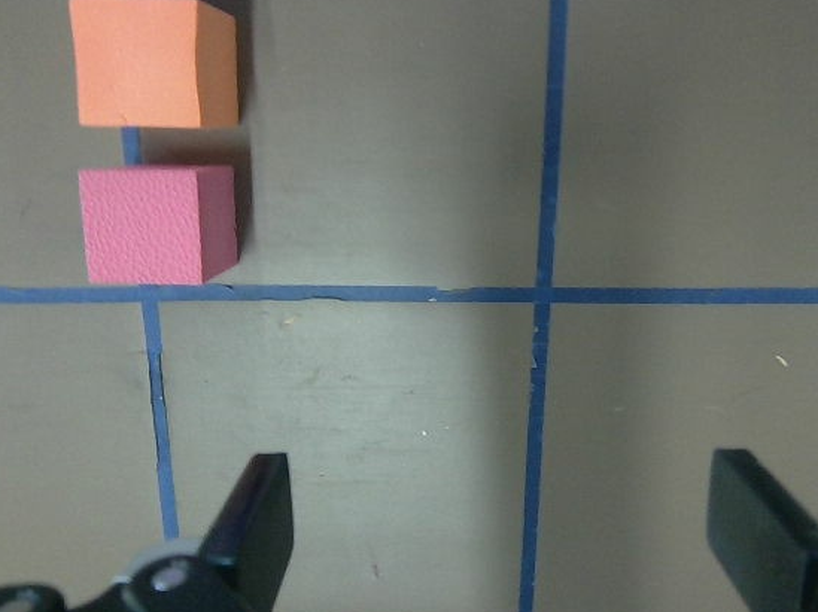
Aligning the claw with the orange block at (157, 60) in the end effector's frame takes 16cm to the left and 11cm up.
Aligning the claw with the pinkish-red block at (157, 221) in the end effector's frame takes 16cm to the left and 4cm up.
Along the camera's viewing axis, the pinkish-red block at (157, 221) is 35cm out.
The forward distance from the fingertips along the gripper's pointing direction to the orange block at (157, 60) is 20cm.
